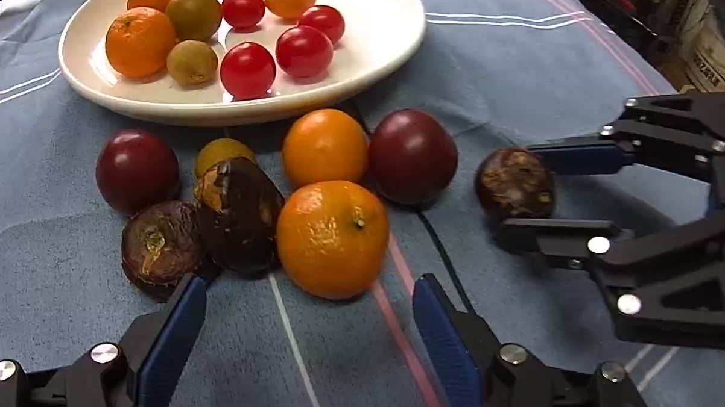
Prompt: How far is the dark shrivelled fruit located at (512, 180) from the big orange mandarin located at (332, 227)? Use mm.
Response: 88

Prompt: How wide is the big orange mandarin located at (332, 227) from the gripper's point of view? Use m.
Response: 0.038

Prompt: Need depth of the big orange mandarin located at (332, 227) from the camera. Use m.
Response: 0.120

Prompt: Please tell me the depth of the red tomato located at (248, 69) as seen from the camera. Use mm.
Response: 180

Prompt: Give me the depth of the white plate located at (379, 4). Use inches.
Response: 10.2

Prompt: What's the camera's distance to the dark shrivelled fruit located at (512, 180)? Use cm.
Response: 14.6

